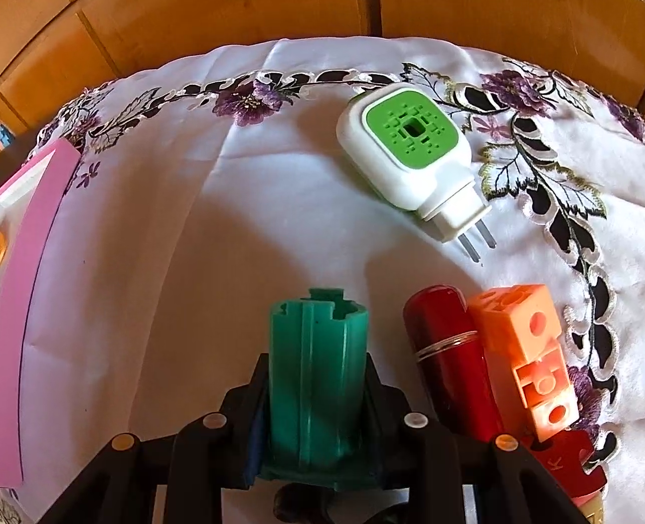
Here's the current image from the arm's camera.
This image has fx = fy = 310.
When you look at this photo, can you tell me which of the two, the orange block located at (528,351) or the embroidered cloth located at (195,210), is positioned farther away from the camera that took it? the embroidered cloth
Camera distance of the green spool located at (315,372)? approximately 83 millimetres
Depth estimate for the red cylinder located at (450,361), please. approximately 97 millimetres
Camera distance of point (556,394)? approximately 81 millimetres
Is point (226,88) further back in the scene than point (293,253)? yes
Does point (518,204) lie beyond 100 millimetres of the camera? yes
